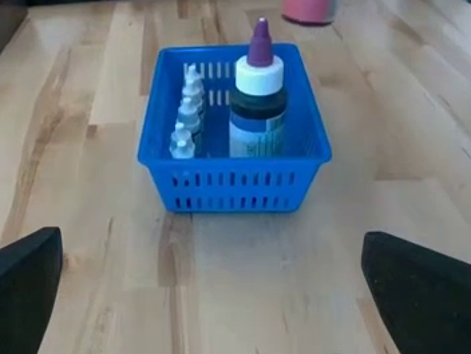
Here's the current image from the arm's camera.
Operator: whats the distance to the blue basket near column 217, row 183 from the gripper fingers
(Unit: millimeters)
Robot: 160 mm
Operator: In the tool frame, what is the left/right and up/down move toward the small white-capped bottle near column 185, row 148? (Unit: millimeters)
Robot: Left 4 mm, then down 26 mm
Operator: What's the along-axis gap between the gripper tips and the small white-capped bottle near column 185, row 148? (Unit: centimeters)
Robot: 17.2 cm
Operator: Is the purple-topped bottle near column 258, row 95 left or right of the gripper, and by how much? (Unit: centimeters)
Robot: Right 3.8 cm
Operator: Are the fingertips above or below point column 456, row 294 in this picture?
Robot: Above
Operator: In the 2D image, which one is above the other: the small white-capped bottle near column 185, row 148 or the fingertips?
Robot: The small white-capped bottle near column 185, row 148
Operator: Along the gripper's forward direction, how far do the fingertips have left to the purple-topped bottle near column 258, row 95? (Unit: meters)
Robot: 0.153 m
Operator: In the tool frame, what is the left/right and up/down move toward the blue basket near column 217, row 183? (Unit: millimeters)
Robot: Right 15 mm, then down 43 mm
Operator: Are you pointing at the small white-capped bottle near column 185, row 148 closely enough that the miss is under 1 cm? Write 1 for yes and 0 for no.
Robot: 0
